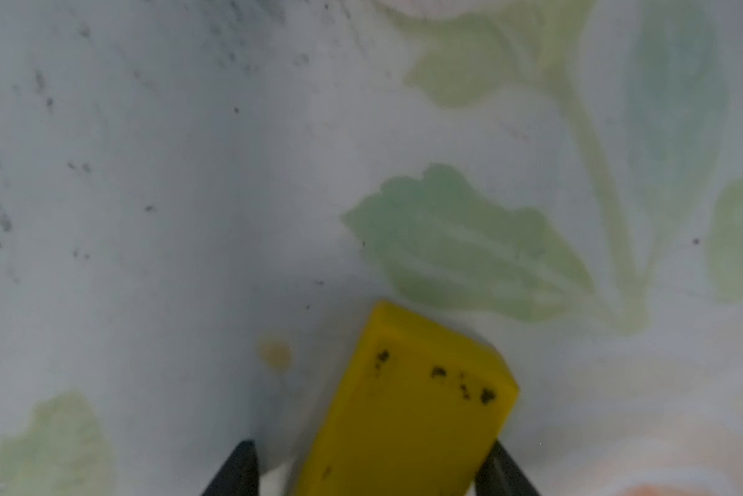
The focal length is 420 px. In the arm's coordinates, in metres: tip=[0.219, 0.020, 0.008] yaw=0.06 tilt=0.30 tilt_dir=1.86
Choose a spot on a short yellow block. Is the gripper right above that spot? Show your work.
Short yellow block: pixel (424, 384)
Going straight down, the gripper lands at: (353, 451)
Error right in the picture ≈ 0.014 m
Error up in the picture ≈ 0.023 m
Picture right, in the arm's axes = (cos(yaw), sin(yaw)) = (cos(0.06), sin(0.06)) = (0.998, 0.060)
Picture up, in the arm's axes = (-sin(yaw), cos(yaw)) = (-0.060, 0.998)
Move = error right · picture right + error up · picture up = 0.014 · (0.998, 0.060) + 0.023 · (-0.060, 0.998) = (0.013, 0.024) m
New position = tip + move = (0.219, 0.020) + (0.013, 0.024) = (0.232, 0.044) m
Length of the move = √(0.013² + 0.024²) = 0.027 m
Lined up (within 0.02 m)? 0.027 ≥ 0.02, so no
